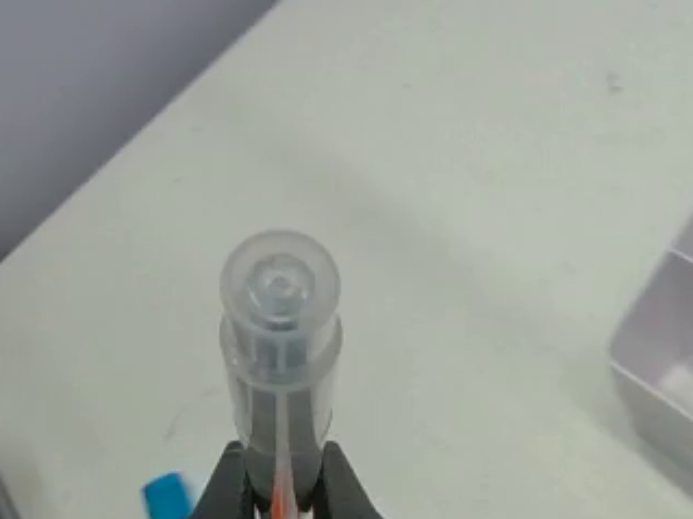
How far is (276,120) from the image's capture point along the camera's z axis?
0.647 meters

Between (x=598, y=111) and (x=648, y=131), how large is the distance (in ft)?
0.116

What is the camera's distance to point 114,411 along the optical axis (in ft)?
1.810

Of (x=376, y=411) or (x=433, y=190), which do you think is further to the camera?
(x=433, y=190)

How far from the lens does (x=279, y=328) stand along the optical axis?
0.100 metres

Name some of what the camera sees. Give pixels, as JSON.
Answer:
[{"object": "clear pen", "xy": [281, 320]}]

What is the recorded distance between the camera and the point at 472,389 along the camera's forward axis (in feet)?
1.505

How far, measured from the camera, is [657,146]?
499 mm

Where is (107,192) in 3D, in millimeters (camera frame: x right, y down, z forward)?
(-192, -54, 684)

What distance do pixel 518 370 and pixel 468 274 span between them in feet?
0.233

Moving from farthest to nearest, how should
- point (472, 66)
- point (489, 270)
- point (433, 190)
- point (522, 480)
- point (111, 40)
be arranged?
point (111, 40)
point (472, 66)
point (433, 190)
point (489, 270)
point (522, 480)

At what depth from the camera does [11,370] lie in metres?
0.615

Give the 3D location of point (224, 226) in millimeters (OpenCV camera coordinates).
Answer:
(-87, -23, 607)

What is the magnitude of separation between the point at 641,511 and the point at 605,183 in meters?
0.193

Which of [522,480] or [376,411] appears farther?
[376,411]

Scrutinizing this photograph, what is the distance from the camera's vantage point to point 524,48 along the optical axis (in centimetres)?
58.4

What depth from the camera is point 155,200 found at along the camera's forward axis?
65.5 cm

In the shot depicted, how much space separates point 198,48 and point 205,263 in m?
0.254
